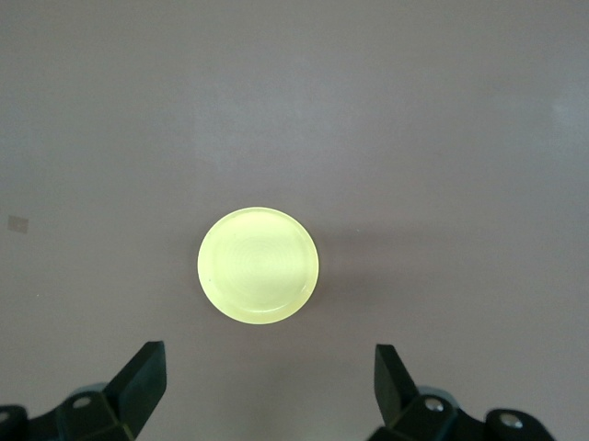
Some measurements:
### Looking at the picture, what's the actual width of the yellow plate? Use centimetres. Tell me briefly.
The estimated width of the yellow plate is 18.7 centimeters.

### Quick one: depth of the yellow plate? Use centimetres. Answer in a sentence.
The distance from the camera to the yellow plate comes out to 55.9 centimeters.

